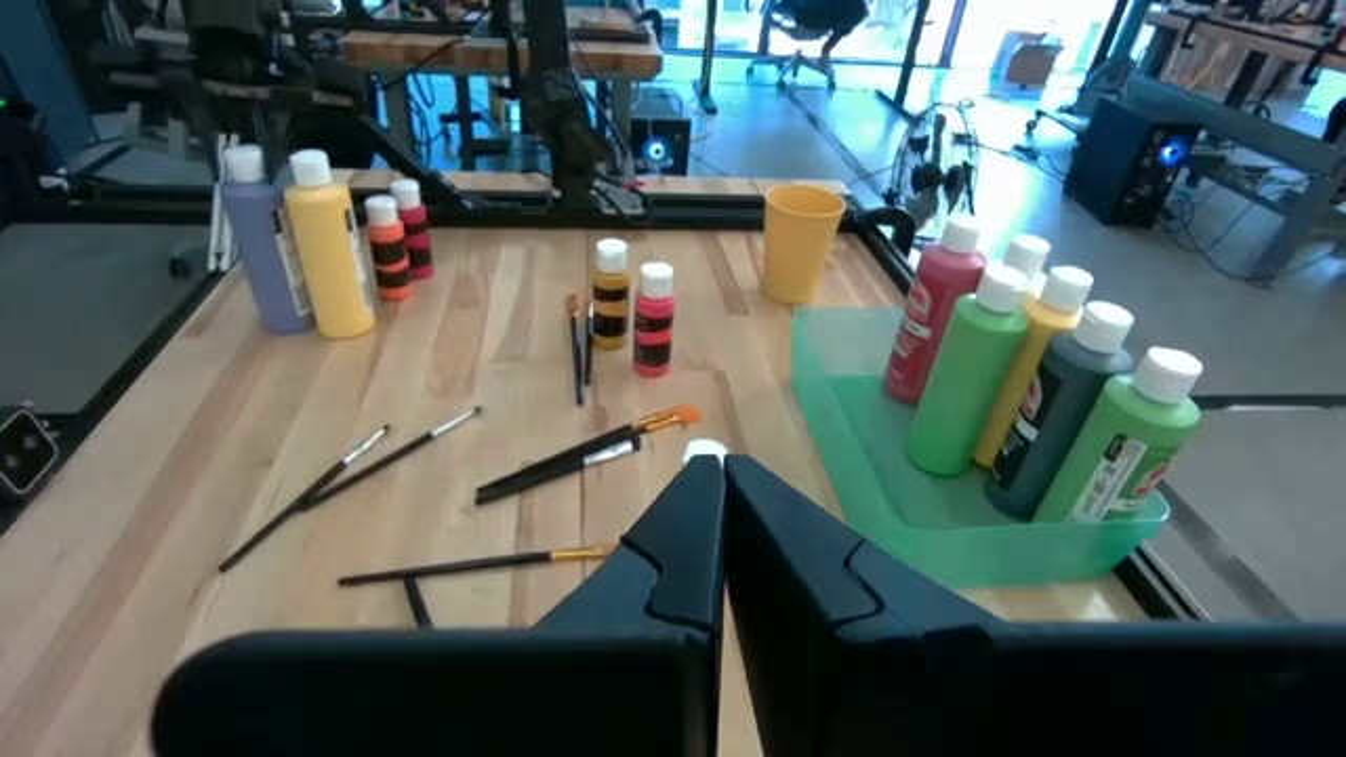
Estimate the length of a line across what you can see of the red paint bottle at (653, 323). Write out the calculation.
Physical size ≈ 9.8 cm
Opposite edges: (649, 375), (658, 264)
Apparent size = sqrt((658 - 649)^2 + (375 - 264)^2) = 111 px
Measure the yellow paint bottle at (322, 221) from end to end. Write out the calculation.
Physical size ≈ 16.1 cm
Opposite edges: (305, 150), (351, 335)
Apparent size = sqrt((351 - 305)^2 + (335 - 150)^2) = 191 px
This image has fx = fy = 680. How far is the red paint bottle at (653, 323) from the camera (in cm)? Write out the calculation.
Distance from the camera = focal length * physical size / apparent size = 680 * 9.8 / 111 = 60.0 cm
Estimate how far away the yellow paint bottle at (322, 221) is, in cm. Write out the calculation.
Distance from the camera = focal length * physical size / apparent size = 680 * 16.1 / 191 = 57.3 cm
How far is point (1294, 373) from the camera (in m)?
2.164
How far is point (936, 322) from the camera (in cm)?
53.8
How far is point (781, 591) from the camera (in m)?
0.075
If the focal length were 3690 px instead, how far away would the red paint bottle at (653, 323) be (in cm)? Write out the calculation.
Distance from the camera = focal length * physical size / apparent size = 3690 * 9.8 / 111 = 325.8 cm
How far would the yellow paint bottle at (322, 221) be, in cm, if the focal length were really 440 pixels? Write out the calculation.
Distance from the camera = focal length * physical size / apparent size = 440 * 16.1 / 191 = 37.1 cm
